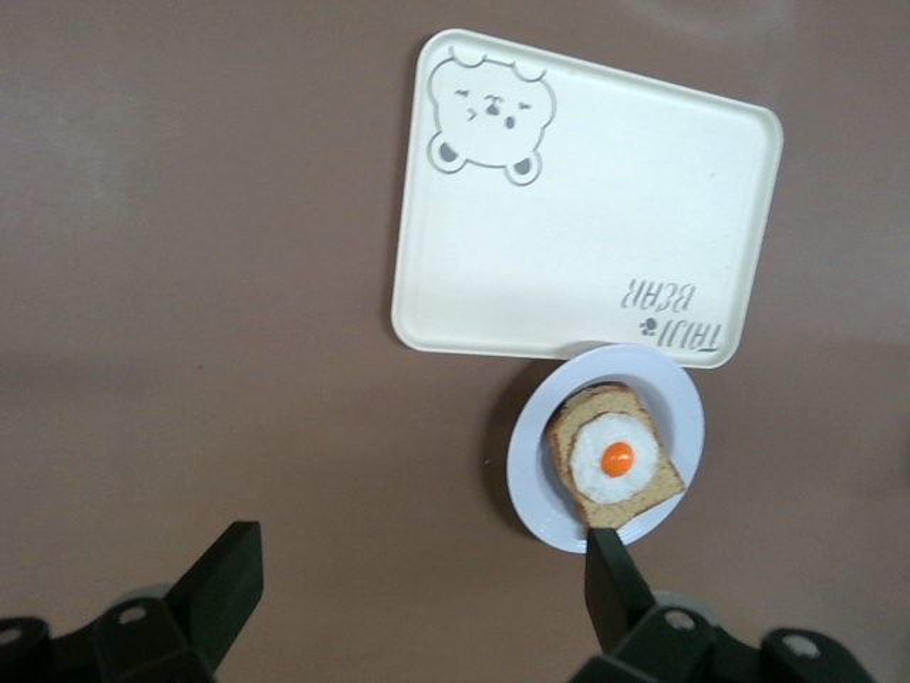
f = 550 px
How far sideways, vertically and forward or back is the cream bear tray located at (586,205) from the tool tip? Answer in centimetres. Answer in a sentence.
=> Using the gripper's own axes, the move from the fingertips to the cream bear tray located at (586,205) is 12.9 cm right, 16.4 cm up and 36.9 cm forward.
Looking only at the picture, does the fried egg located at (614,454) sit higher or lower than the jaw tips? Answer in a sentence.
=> The fried egg located at (614,454) is higher in the picture.
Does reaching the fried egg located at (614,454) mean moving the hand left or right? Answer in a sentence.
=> Relative to my fingers, the fried egg located at (614,454) is on my right.
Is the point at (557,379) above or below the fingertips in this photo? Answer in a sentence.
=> In the photo, the point at (557,379) is above the fingertips.
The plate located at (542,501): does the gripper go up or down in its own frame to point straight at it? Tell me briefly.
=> The gripper should go down.
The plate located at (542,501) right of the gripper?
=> yes
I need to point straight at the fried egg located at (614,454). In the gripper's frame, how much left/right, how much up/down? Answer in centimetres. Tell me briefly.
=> Shift 16.0 cm right and 7.3 cm down.
